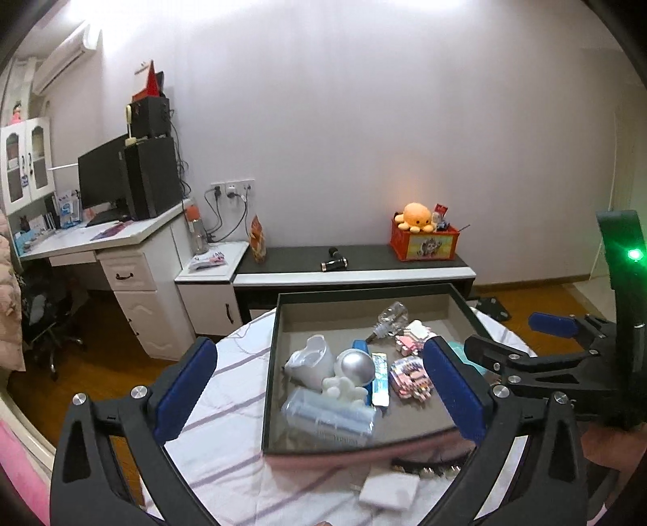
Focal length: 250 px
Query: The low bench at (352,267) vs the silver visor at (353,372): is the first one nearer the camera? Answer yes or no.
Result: No
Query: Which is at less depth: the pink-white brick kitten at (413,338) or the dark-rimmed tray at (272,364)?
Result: dark-rimmed tray
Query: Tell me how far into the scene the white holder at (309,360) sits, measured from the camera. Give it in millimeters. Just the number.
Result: 262
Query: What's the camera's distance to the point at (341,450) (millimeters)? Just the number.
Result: 165
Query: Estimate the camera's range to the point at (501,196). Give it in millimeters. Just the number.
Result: 1242
